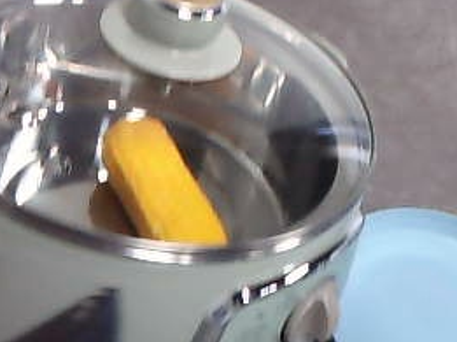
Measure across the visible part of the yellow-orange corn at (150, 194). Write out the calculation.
True span ≈ 4.4 cm
Edges: (123, 210), (191, 171)
Span in the image = √((191 - 123)² + (210 - 171)²) = 78 px
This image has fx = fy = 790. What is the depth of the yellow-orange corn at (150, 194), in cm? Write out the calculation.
Depth = focal length × true span / span in the image = 790 × 4.4 / 78 = 44.6 cm
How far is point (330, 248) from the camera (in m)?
0.39
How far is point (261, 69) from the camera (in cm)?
49.7
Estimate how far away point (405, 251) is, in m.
0.57
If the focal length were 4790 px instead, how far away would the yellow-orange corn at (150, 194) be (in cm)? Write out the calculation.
Depth = focal length × true span / span in the image = 4790 × 4.4 / 78 = 270.2 cm
